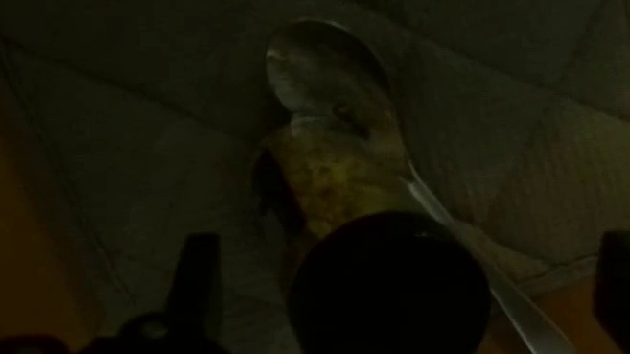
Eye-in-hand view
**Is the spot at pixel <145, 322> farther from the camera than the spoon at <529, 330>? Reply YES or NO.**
NO.

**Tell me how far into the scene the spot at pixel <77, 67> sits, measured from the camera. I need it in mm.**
220 millimetres.

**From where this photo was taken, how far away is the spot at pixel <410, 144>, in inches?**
9.4 inches.

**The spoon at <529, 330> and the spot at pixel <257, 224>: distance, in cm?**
10.9 centimetres.

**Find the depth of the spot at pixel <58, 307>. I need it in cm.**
24.5 centimetres.

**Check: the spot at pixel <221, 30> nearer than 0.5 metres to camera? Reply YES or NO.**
YES.

